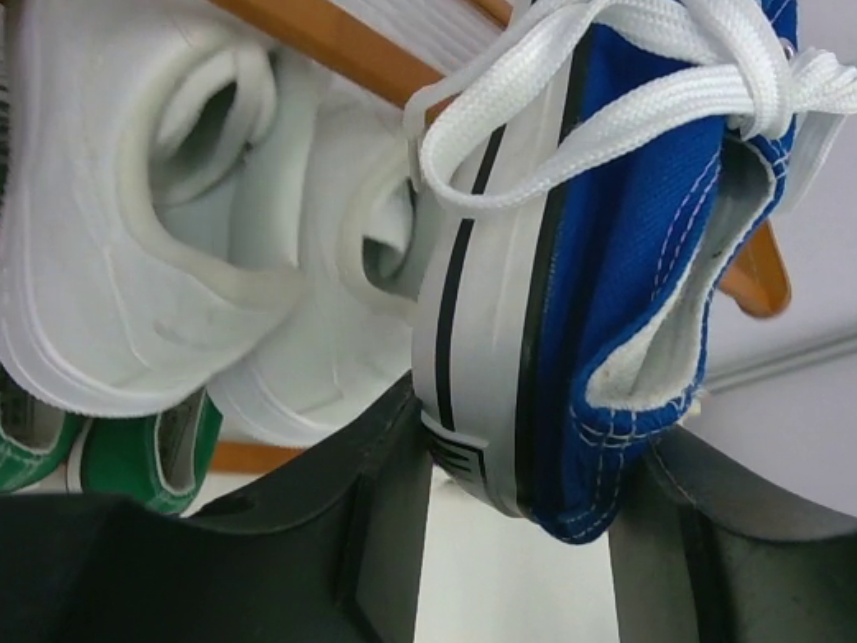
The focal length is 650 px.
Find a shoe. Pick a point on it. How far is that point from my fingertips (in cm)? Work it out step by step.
Where the fingertips would meet: pixel (515, 384), depth ≈ 14.9 cm
Shoe: pixel (125, 300), depth ≈ 18.1 cm
Forward = object depth - fingertip depth = 18.1 - 14.9 = 3.2 cm
Right of the fingertips ≈ -11.1 cm
Down from the fingertips ≈ -2.0 cm
Straight-line distance = √(forward² + right² + down²) = √(3.2² + (-11.1)² + (-2.0)²) = 11.7 cm
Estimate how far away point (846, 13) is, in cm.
45.9
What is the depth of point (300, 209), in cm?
24.7
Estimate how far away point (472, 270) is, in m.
0.110
